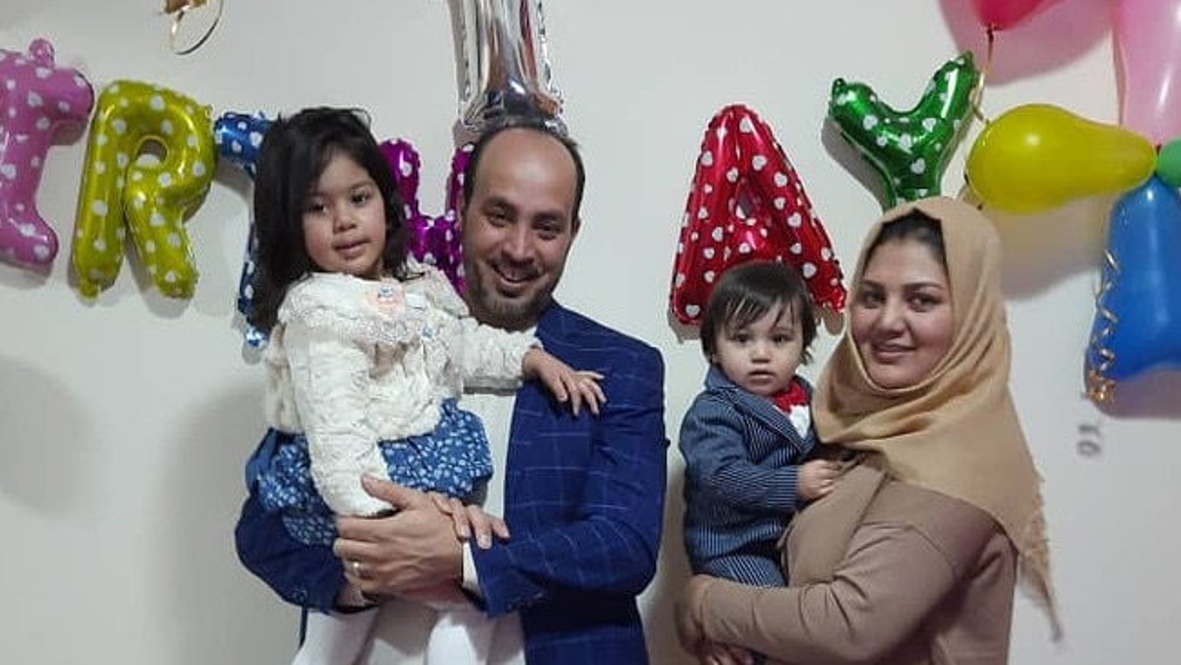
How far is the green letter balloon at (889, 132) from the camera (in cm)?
232.8
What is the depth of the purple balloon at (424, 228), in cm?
228.7
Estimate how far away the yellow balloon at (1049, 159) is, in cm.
219.9
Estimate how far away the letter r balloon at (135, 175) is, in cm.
230.1
